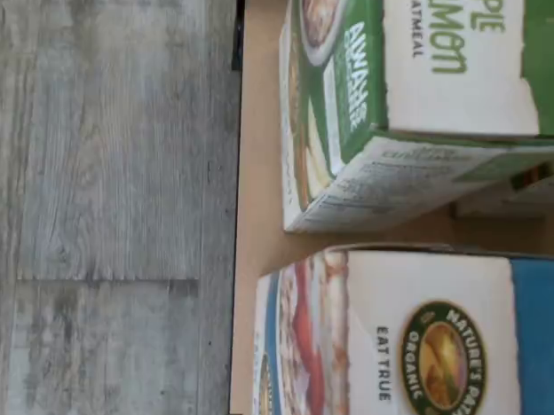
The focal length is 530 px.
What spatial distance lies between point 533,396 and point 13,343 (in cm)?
36.4

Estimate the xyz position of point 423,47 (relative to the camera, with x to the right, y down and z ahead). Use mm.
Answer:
(39, -42, 143)

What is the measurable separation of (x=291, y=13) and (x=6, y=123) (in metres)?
0.262

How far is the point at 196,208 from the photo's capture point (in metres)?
0.415

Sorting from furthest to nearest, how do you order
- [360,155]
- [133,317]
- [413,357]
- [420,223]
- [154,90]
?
[154,90] > [133,317] > [420,223] > [360,155] > [413,357]

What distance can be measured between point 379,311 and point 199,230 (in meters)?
0.297

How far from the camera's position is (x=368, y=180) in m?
0.186

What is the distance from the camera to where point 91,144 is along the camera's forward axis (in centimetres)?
42.0

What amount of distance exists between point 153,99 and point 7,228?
14.6cm

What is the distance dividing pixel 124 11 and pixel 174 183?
148mm

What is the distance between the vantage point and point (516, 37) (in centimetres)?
14.7

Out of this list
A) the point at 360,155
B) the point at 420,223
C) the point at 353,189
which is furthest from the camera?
the point at 420,223

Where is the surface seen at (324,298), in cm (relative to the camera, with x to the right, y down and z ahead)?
(1.2, 2.3, 13.6)

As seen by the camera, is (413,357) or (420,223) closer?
(413,357)

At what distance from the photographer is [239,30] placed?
0.379 metres

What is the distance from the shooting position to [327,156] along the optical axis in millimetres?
192

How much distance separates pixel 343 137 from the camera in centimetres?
16.6

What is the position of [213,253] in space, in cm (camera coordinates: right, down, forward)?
(-4.9, 3.5, 40.9)

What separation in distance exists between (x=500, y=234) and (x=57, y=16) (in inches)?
14.75

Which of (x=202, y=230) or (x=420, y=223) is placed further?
(x=202, y=230)

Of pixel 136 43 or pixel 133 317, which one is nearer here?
pixel 133 317

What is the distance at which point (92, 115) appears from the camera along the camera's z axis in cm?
42.4

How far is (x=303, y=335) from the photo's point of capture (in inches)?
6.73
